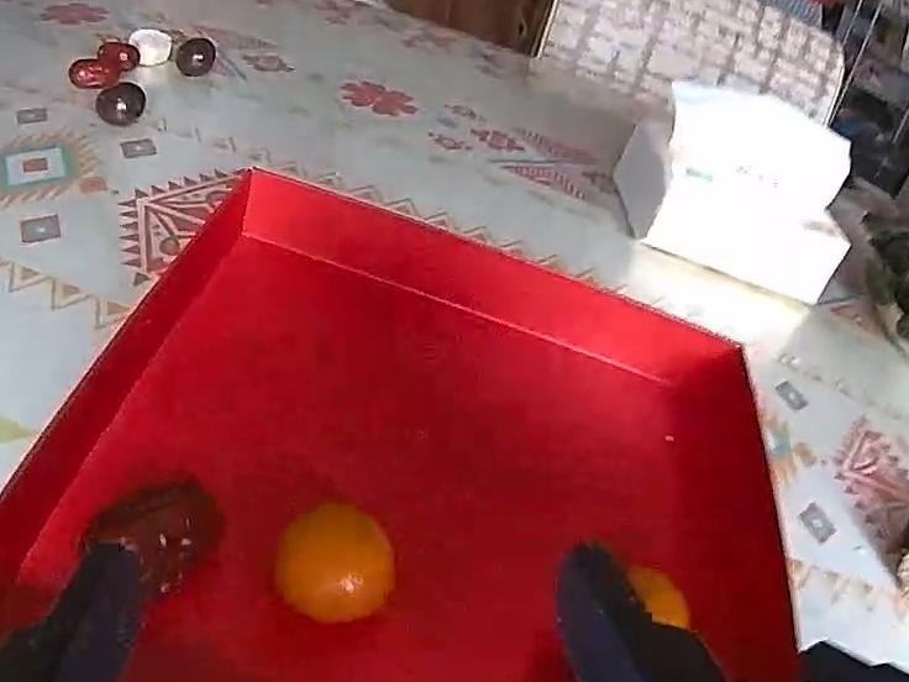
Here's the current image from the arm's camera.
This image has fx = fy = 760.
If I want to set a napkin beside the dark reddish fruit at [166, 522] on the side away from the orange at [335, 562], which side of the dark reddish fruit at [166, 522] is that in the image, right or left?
Left.
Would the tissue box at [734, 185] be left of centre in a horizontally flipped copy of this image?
Yes.
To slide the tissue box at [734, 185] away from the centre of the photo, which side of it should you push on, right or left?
Left.
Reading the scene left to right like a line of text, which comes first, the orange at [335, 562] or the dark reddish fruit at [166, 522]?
The dark reddish fruit.
